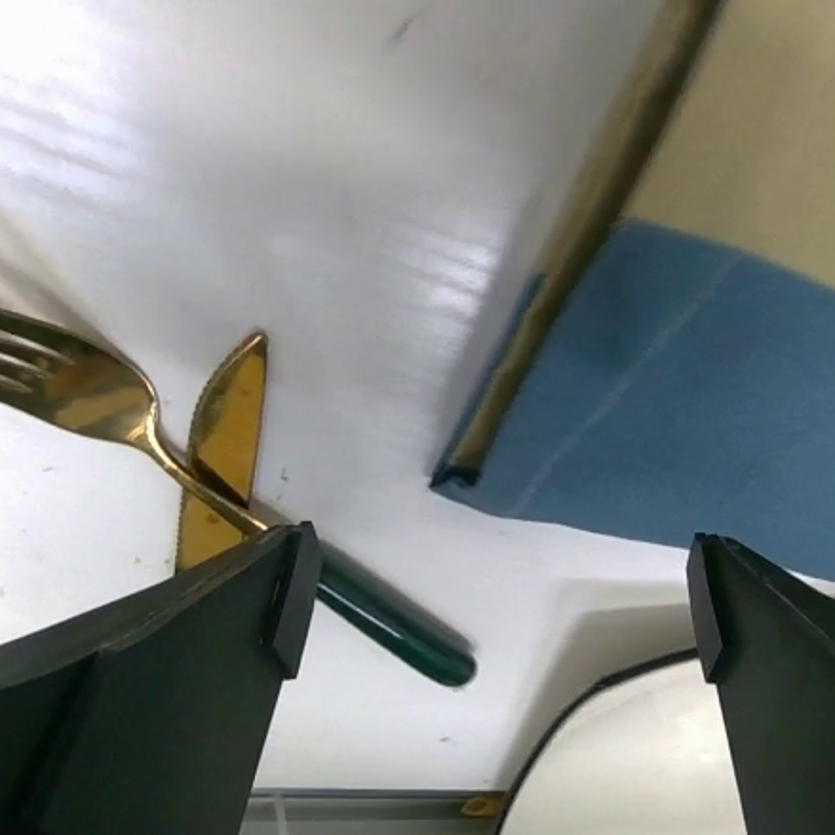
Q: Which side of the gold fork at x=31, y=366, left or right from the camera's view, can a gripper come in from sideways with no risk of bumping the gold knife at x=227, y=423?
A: left
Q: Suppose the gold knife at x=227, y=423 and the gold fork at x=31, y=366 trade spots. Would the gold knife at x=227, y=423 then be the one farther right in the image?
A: no
